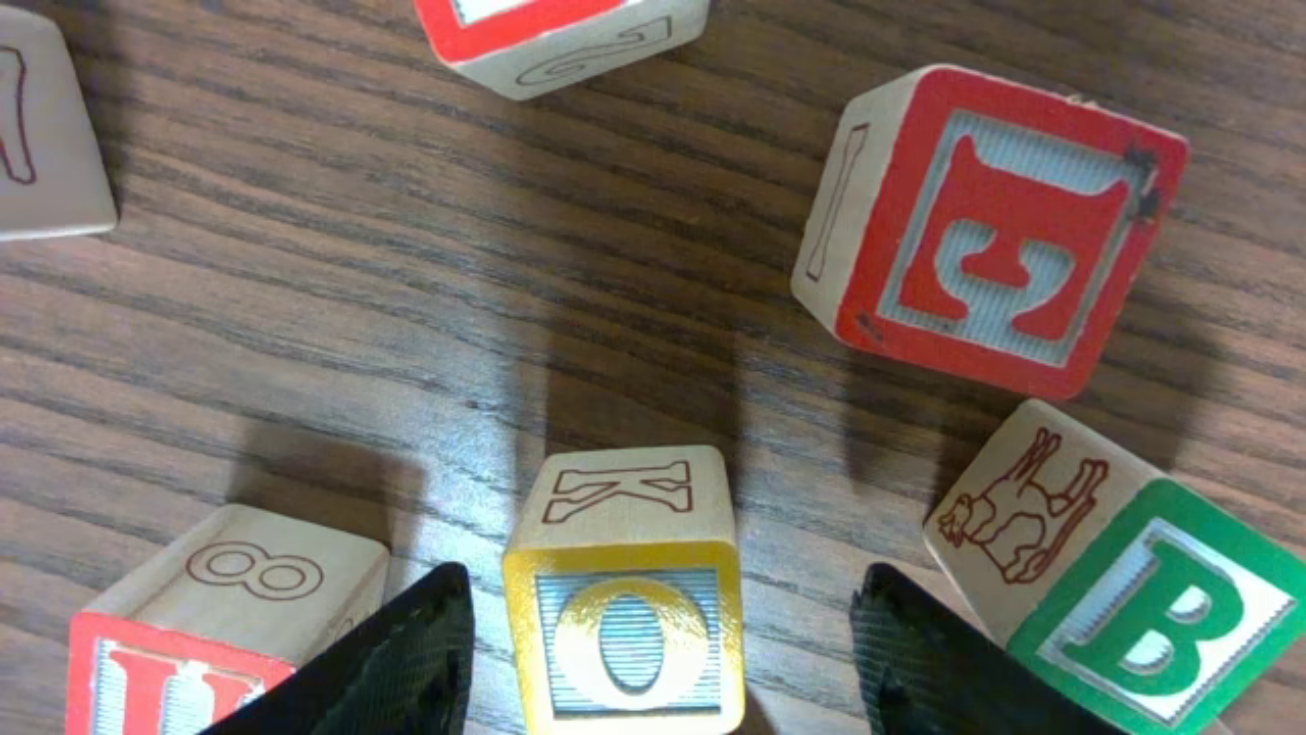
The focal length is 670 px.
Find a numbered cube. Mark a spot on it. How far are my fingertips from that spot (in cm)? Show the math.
Where the fingertips would meet: at (652, 603), depth: about 9.5 cm
Numbered cube: at (623, 554), depth: about 8.0 cm
Forward = object depth - fingertip depth = 8.0 - 9.5 = -1.5 cm
Right of the fingertips: about -0.3 cm
Down from the fingertips: about -1.1 cm
Total distance = sqrt(forward^2 + right^2 + down^2) = sqrt((-1.5)^2 + (-0.3)^2 + (-1.1)^2) = 1.9 cm
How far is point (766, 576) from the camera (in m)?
0.12
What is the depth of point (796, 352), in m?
0.10
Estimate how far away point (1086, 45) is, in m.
0.09
